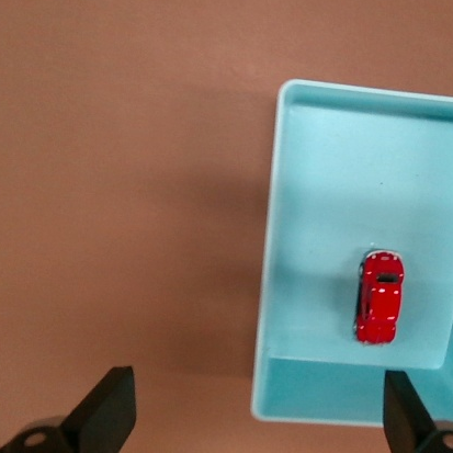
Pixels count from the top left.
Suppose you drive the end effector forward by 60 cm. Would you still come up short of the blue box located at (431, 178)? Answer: No
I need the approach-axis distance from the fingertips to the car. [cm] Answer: About 28.0 cm
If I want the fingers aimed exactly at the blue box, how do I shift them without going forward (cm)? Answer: Right by 16.7 cm, up by 7.7 cm
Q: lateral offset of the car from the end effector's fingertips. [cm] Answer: Right by 10.9 cm
